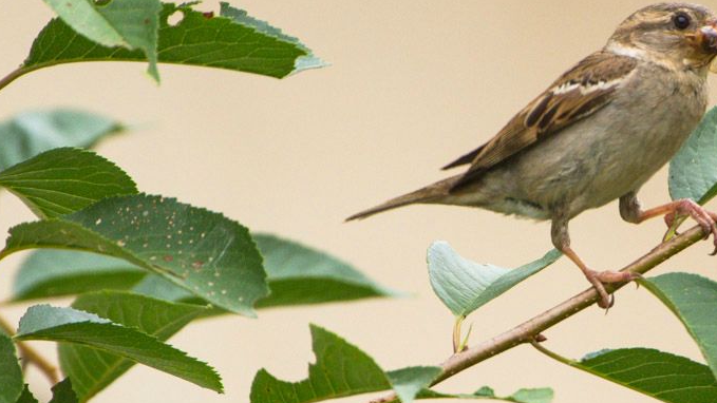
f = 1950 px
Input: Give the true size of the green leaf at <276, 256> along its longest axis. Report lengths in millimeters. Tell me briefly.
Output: I'd guess 107 millimetres.
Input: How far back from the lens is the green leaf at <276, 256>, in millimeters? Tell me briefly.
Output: Its depth is about 554 millimetres.
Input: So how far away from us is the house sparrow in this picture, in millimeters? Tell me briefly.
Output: Around 733 millimetres.
